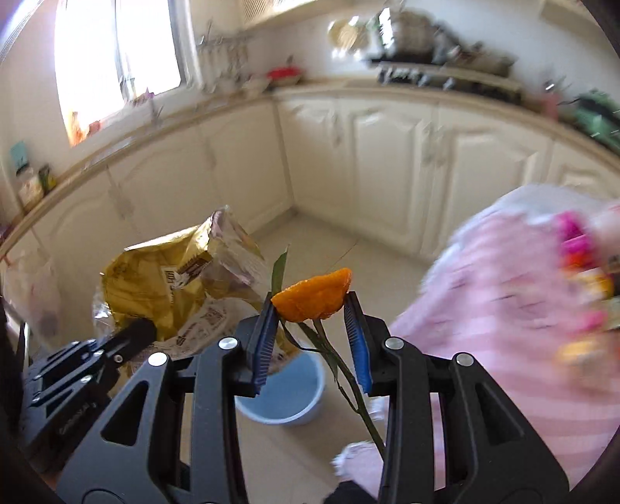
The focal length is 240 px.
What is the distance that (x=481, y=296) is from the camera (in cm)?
14.3

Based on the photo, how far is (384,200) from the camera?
987 millimetres

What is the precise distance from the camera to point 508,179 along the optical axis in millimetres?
553

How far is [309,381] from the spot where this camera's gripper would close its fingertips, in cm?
68.2

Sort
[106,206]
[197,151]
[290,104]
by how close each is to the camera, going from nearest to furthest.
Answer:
[106,206]
[197,151]
[290,104]

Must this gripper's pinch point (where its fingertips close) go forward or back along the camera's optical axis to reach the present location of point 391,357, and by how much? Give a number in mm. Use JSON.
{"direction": "back", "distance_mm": 57}

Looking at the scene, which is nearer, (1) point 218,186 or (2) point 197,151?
(2) point 197,151

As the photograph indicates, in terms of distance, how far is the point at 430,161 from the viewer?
737 millimetres

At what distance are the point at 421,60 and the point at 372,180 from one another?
607 millimetres

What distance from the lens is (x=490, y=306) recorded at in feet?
0.426

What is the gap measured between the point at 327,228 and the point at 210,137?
0.824 meters

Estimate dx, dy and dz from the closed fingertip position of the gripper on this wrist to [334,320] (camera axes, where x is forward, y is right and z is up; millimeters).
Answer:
(789, 89, -291)

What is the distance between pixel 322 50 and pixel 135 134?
4.340ft

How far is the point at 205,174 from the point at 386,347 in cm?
109.4

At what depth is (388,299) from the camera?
3.153ft

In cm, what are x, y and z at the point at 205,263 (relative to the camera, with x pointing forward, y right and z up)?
(11.0, -5.3, -1.2)

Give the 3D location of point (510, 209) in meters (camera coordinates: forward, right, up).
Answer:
(0.201, 0.227, 0.033)

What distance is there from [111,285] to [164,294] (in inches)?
1.77

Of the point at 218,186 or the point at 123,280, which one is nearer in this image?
the point at 123,280

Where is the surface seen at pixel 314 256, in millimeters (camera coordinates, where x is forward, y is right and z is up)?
(1240, 14, -88)

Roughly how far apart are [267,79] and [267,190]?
0.820 meters

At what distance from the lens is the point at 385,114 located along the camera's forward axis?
755mm

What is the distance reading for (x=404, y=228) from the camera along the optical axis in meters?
0.989

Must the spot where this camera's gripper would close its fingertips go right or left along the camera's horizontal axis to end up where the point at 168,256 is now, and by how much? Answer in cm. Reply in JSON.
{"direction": "left", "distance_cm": 8.9}

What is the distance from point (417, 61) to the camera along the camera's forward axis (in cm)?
73.2

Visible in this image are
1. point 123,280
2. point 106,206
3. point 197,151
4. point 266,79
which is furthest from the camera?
point 266,79
